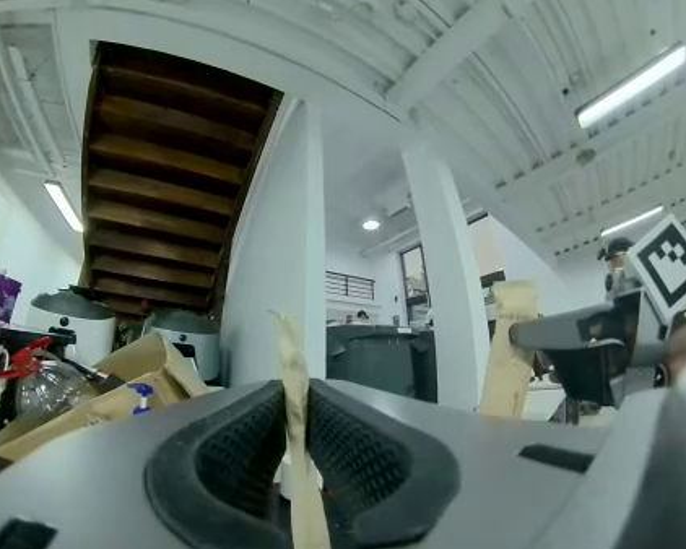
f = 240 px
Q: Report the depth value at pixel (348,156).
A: 16.0 feet.
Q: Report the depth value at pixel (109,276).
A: 5.5 feet.
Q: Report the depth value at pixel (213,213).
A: 5.5 feet.
